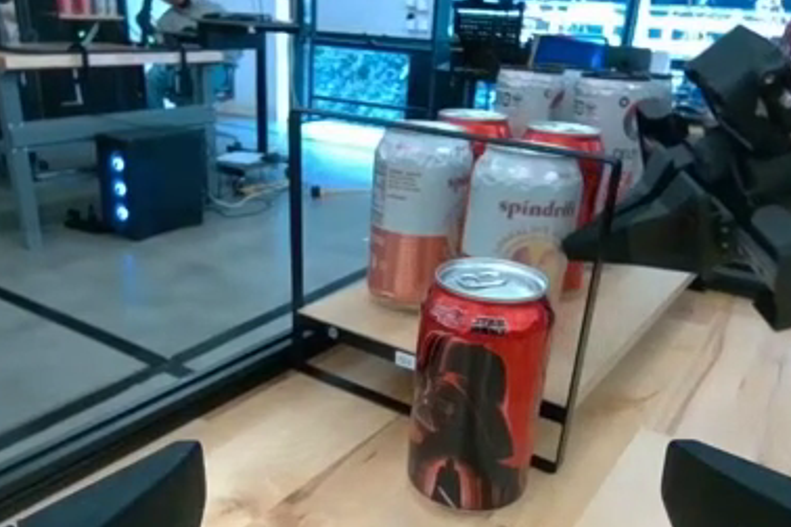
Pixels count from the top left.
Lengthwise, the red cola can near (484, 335) comes in at around 5 inches.
When the canned beverage near (526, 187) and the red cola can near (484, 335) are compared by camera distance, the farther is the canned beverage.
For the red cola can near (484, 335), the width is 2 inches.
